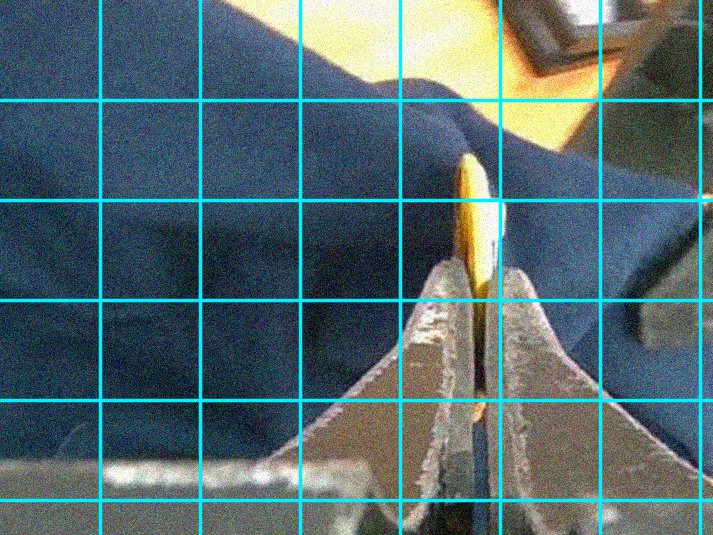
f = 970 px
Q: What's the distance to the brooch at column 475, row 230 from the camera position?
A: 0.142 m
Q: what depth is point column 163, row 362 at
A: 0.245 m
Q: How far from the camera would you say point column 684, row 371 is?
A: 0.201 m
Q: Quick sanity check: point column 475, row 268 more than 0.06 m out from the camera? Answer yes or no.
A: yes
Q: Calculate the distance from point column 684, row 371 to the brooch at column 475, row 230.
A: 0.083 m
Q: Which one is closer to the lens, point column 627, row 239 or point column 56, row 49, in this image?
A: point column 627, row 239
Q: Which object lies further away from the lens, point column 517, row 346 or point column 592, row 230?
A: point column 592, row 230
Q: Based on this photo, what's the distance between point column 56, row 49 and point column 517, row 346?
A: 0.171 m
